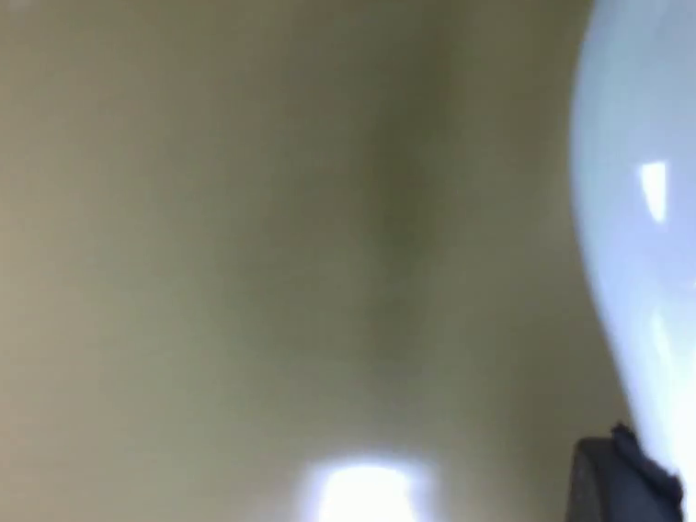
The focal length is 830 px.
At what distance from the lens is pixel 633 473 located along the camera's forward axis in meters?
0.098

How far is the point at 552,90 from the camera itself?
16.4cm

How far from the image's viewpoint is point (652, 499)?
0.307ft

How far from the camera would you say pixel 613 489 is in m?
0.094
